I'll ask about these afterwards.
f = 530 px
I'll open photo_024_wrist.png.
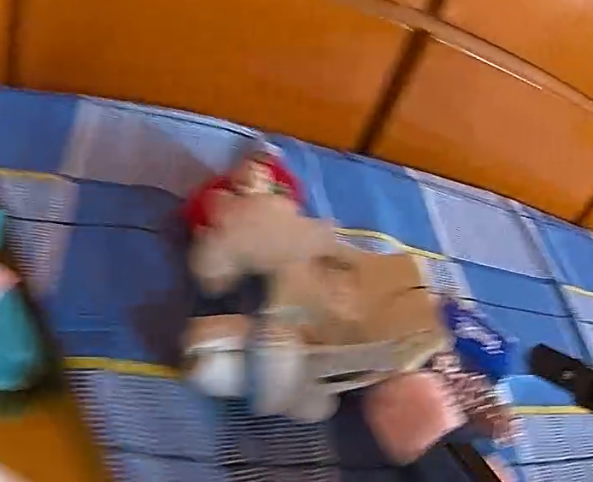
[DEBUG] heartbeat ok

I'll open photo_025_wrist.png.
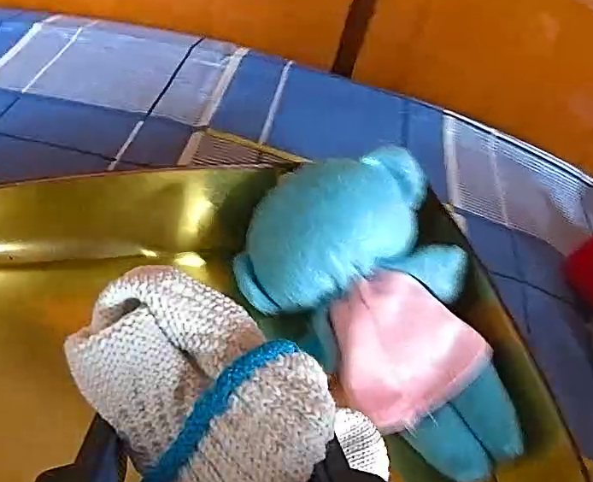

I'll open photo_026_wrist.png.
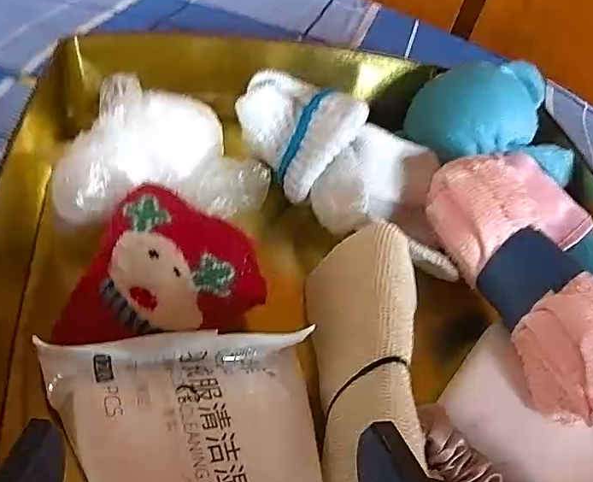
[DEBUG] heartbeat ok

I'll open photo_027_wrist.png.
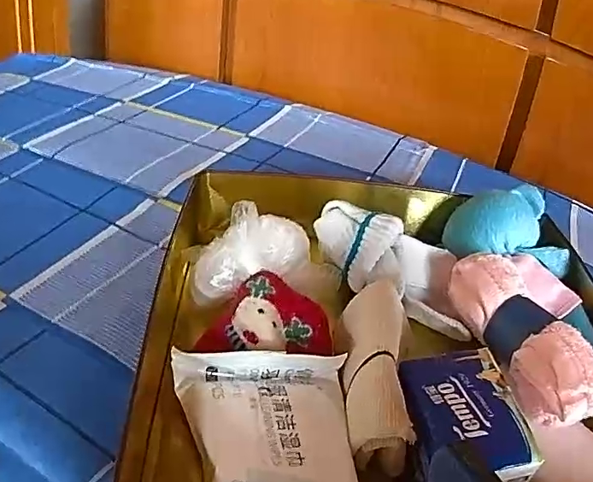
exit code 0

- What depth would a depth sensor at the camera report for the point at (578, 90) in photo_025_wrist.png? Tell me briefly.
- 41.7cm, roughly.
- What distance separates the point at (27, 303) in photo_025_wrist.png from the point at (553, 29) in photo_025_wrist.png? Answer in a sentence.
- My estimate is 43.8cm.
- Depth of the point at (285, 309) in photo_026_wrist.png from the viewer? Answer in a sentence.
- Its depth is about 20.9cm.
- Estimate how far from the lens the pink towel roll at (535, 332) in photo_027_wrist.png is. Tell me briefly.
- Looks like 26.7cm.
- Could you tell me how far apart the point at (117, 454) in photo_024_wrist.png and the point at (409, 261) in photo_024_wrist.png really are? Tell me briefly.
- roughly 23.3cm
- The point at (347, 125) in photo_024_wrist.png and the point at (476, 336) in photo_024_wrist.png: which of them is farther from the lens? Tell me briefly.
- Probably the point at (347, 125) in photo_024_wrist.png.
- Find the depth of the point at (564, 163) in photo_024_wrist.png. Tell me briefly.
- Around 64.2cm.
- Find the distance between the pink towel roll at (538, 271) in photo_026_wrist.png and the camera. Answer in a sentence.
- That's 19.3cm.
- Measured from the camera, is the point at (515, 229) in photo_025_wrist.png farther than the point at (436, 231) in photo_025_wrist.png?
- Yes
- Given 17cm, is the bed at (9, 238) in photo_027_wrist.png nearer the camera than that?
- No
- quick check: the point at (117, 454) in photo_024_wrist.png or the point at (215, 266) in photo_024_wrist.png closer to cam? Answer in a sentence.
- The point at (117, 454) in photo_024_wrist.png is closer.
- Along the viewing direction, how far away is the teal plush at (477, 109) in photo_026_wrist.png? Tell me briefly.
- 24.9cm, roughly.
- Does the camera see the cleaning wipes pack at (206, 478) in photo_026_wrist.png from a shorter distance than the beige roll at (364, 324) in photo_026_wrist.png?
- Yes
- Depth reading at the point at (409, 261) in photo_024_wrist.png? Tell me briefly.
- Depth: 36.8cm.
